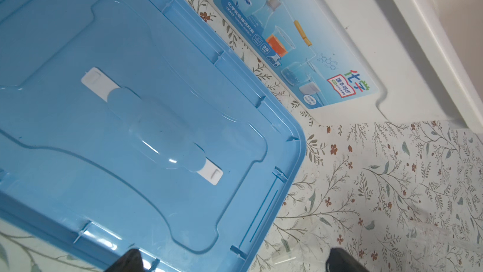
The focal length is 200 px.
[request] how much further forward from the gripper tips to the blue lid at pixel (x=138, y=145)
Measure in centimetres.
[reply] 12.1 cm
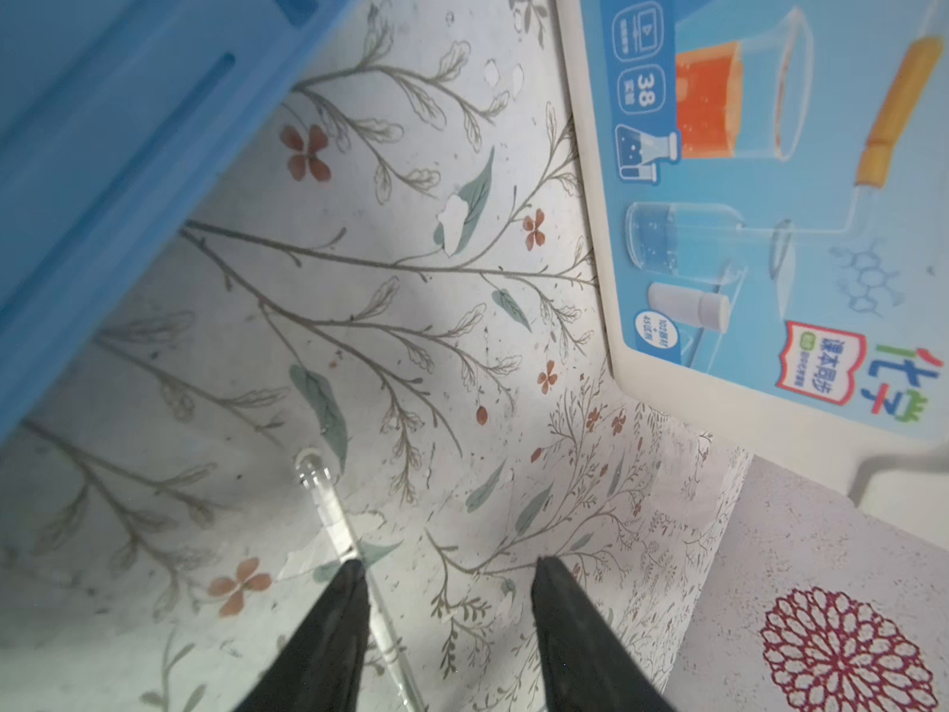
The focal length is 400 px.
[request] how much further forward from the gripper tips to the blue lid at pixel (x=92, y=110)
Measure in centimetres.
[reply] 1.1 cm
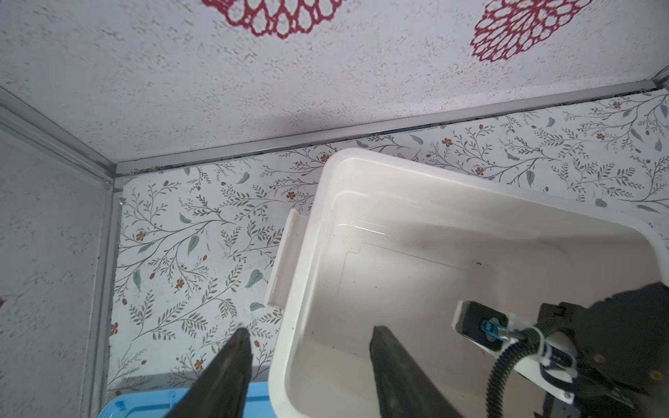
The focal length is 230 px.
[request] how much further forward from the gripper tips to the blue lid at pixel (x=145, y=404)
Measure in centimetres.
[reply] 11.3 cm
